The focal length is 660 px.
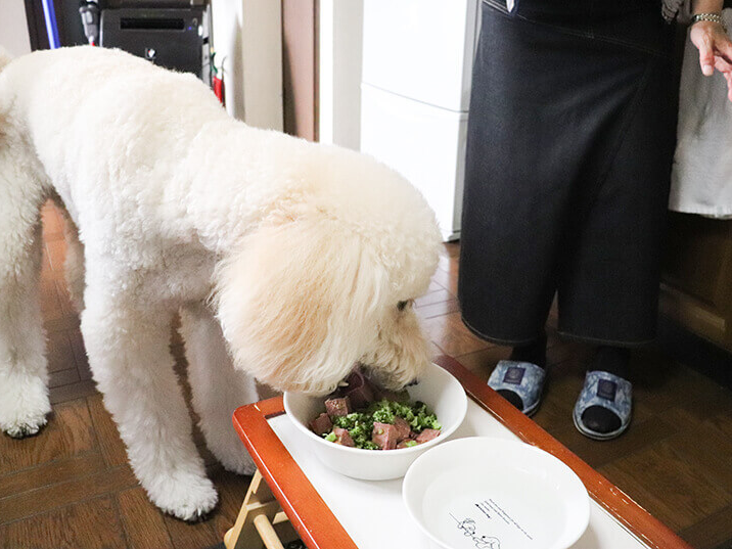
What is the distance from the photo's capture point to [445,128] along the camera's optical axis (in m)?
2.30

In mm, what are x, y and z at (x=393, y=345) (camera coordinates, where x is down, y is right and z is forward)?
(93, 36, 873)

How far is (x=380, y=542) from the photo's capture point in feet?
2.51

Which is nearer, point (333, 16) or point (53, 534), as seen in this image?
point (53, 534)

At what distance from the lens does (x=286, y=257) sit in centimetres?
75

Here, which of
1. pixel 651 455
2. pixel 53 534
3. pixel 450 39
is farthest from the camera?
pixel 450 39

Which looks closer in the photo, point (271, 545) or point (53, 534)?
point (271, 545)

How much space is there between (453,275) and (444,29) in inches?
32.1

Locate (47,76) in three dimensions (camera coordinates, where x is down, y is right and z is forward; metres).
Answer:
(-0.37, -0.60, 1.25)

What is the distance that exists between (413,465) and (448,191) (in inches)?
65.8

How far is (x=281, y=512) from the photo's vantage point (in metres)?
1.14

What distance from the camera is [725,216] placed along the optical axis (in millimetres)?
1396

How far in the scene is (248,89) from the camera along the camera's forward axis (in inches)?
124

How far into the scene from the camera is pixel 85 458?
1.39 metres

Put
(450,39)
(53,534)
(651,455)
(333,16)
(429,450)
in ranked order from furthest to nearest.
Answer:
(333,16) → (450,39) → (651,455) → (53,534) → (429,450)

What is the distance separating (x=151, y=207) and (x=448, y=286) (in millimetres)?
1319

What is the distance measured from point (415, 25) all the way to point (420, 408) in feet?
5.56

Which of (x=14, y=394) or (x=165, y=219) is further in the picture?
(x=14, y=394)

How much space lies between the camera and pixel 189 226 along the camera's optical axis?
36.8 inches

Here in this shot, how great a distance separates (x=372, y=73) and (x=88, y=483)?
1.85 metres

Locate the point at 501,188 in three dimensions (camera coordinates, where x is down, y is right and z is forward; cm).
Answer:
(-18, 29, 141)

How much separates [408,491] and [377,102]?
6.75ft

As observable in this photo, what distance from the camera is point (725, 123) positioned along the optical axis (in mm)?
1325
